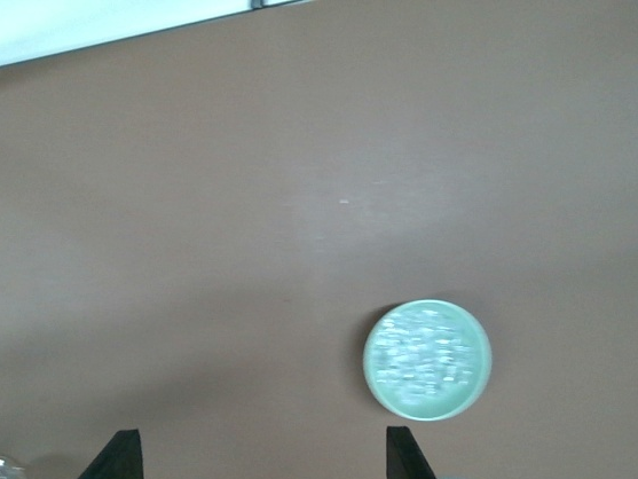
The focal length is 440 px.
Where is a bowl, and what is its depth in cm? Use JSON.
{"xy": [427, 360], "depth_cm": 51.2}
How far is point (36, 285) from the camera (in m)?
0.532
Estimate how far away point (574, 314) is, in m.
0.534
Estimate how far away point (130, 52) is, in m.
0.516
